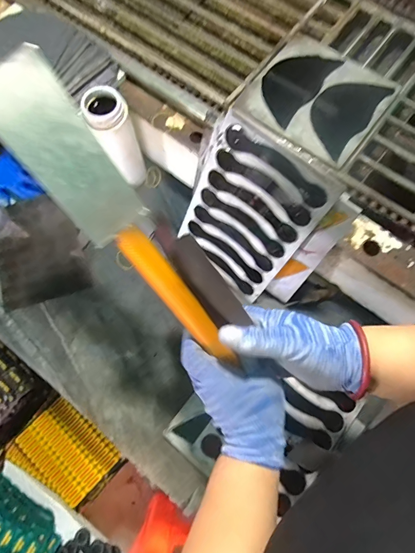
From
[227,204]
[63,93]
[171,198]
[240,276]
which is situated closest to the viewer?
[63,93]

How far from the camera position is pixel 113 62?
0.56 m

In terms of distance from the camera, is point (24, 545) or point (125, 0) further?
point (125, 0)

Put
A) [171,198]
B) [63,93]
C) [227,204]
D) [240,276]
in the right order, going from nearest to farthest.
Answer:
[63,93] < [227,204] < [240,276] < [171,198]

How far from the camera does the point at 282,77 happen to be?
1016 millimetres

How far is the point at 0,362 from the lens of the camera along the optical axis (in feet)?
2.15

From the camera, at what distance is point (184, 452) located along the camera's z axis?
511 millimetres

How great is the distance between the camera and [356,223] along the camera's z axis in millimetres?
496

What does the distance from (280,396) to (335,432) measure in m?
0.23

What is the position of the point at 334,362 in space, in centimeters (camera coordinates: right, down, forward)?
(11.0, 7.5, 31.1)

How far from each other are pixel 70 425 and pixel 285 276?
21.12 inches

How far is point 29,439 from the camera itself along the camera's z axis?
71.9 cm

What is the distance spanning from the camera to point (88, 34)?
55.8 cm

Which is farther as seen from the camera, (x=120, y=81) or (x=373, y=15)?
(x=373, y=15)

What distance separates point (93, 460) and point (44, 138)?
627 mm

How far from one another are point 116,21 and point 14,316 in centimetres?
56.8

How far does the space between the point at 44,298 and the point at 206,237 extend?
0.29 m

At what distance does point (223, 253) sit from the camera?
55.9 centimetres

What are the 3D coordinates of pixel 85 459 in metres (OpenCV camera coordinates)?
(-0.243, 0.364, 0.713)

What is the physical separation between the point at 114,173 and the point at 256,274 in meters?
0.26

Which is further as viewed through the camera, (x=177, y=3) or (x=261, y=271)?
(x=177, y=3)

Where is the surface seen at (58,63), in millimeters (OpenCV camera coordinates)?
(-226, -324, 546)

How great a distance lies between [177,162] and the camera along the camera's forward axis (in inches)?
23.73
